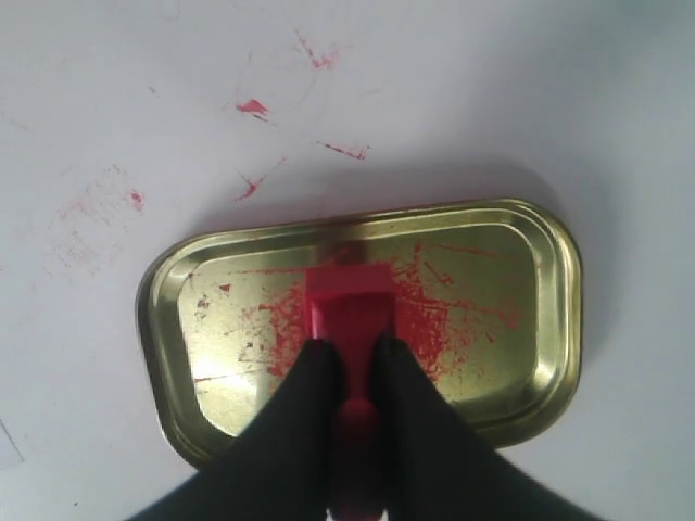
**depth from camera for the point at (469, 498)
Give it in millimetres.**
63 mm

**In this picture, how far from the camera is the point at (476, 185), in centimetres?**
16.5 cm

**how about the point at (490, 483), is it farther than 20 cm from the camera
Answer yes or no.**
no

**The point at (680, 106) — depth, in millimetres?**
163 mm

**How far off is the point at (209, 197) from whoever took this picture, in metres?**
0.161 m

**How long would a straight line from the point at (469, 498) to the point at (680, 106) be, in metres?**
0.150 m

